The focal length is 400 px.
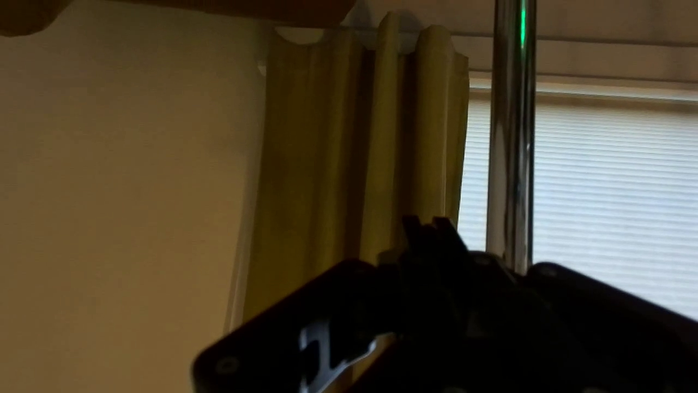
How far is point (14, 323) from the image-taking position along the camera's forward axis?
111.4 cm

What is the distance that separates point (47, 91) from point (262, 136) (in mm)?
687

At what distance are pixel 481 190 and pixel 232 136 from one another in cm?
74.3

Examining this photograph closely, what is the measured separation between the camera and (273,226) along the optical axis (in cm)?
104.5

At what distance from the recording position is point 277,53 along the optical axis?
115.3cm

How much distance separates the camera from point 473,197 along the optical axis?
3.655 ft

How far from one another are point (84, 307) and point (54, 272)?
0.444ft

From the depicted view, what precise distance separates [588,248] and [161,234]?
119.1 centimetres

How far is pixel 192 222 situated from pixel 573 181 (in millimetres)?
1093

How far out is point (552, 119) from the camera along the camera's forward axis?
117.1cm

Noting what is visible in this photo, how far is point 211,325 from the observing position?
1104 mm

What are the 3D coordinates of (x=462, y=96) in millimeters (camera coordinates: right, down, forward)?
(311, -287, 1127)

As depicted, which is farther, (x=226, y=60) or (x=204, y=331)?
(x=226, y=60)

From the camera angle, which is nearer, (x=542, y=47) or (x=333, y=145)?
(x=333, y=145)

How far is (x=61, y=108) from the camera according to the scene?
1.218 meters

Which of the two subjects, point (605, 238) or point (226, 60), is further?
point (226, 60)

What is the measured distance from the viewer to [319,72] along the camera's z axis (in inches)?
44.30

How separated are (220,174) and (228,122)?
0.534ft

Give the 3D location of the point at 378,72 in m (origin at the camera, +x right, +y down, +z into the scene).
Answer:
(0.068, -0.329, 1.048)

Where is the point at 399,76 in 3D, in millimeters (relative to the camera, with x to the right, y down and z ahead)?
(130, -332, 1087)

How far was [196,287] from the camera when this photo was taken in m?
1.123
